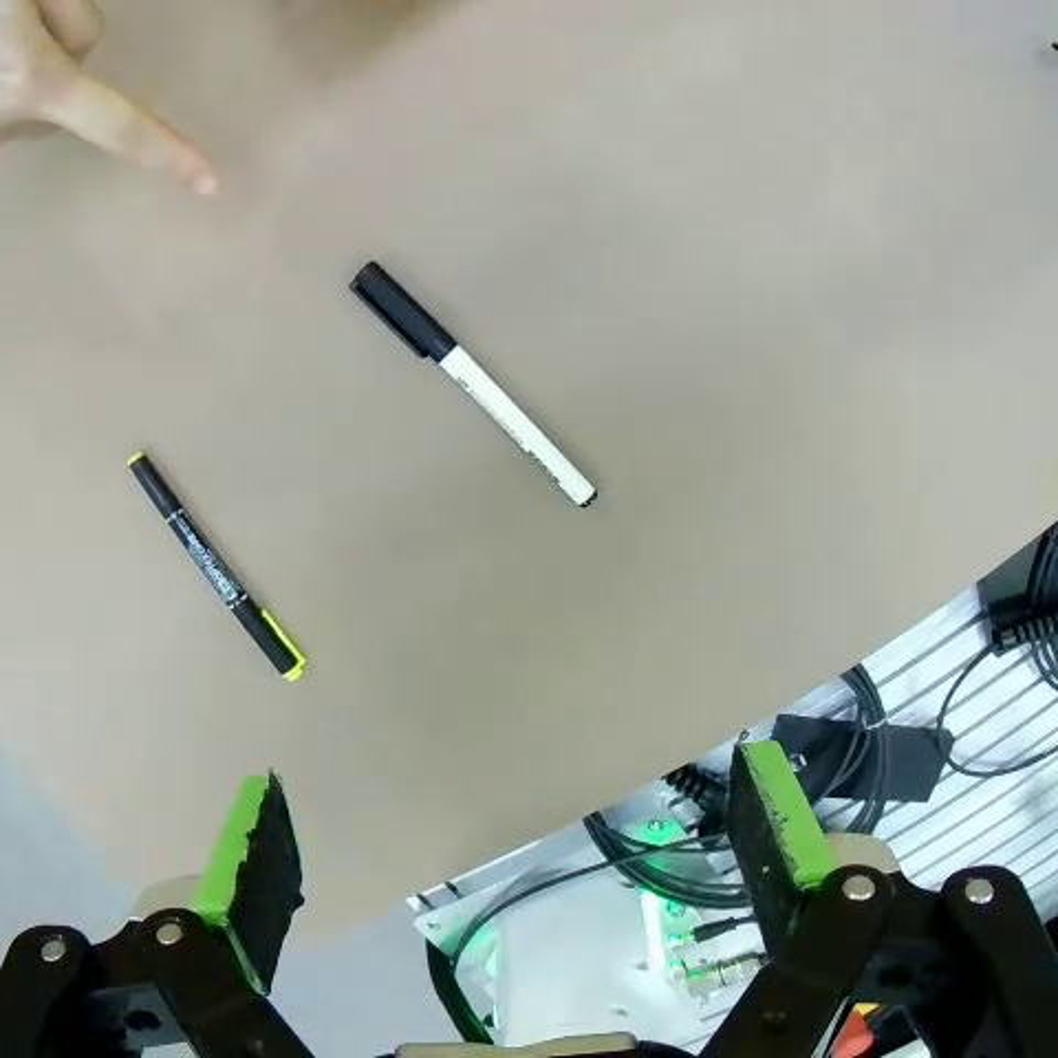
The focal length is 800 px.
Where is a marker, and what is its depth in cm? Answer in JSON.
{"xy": [373, 285], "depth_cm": 31.7}
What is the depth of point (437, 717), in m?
0.392
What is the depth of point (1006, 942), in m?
0.071
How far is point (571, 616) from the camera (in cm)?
36.4
